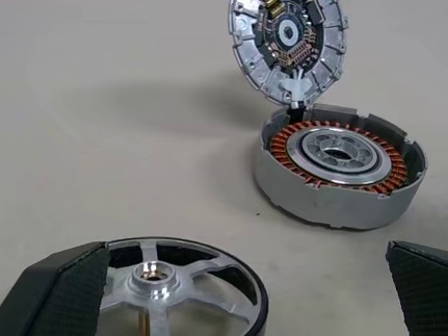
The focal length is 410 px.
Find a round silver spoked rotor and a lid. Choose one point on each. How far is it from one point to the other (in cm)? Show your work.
Round silver spoked rotor: at (336, 154), depth ≈ 22.7 cm
Lid: at (288, 22), depth ≈ 25.1 cm
Gap in the image plane ≈ 8.9 cm
Depth gap = 25.1 - 22.7 = 2.4 cm
Distance = √(gap in the image plane² + depth gap²) = √(8.9² + 2.4²) = 9.2 cm
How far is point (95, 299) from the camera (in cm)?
9.2
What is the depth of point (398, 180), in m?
0.21
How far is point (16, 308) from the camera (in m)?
0.07
